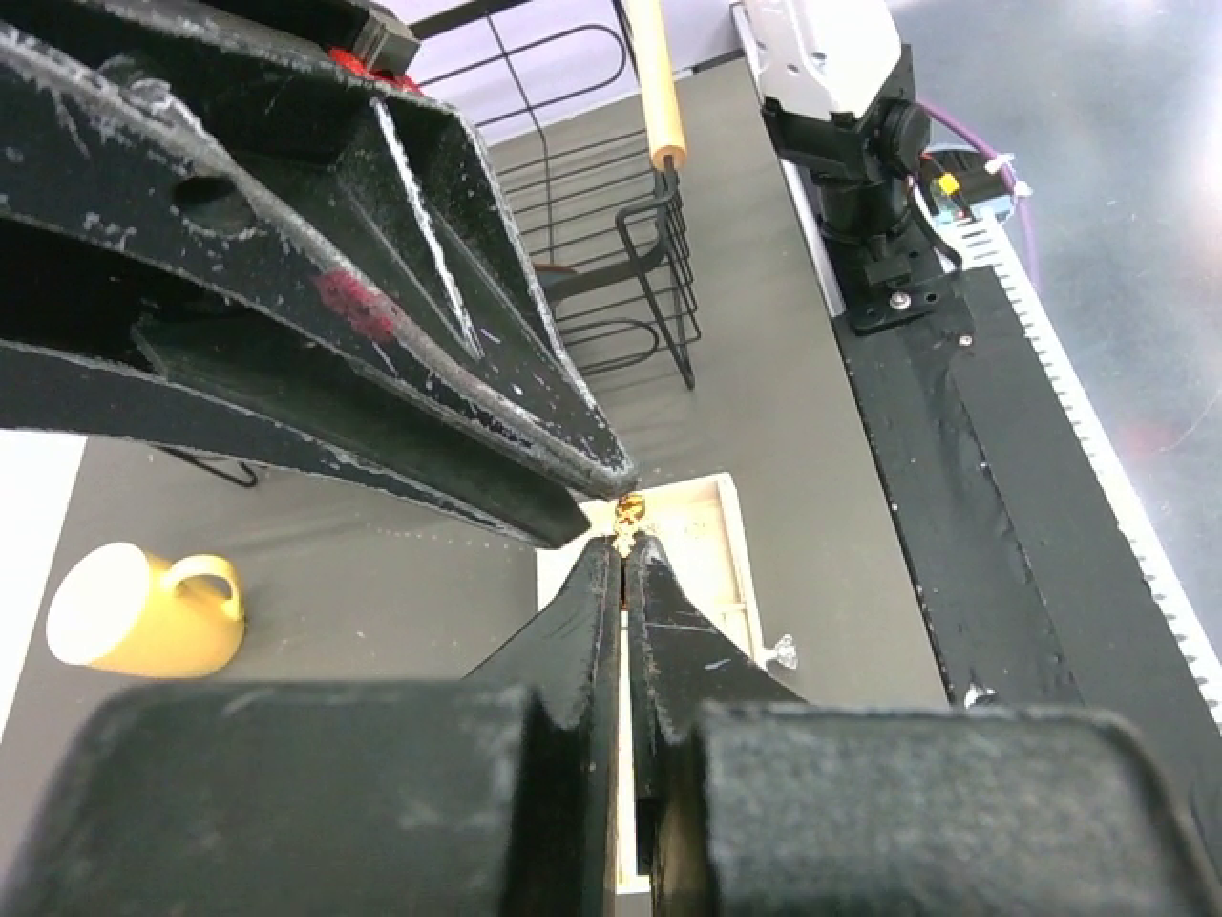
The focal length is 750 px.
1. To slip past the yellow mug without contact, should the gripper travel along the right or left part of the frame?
Right.
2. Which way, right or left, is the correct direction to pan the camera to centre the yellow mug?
Left.
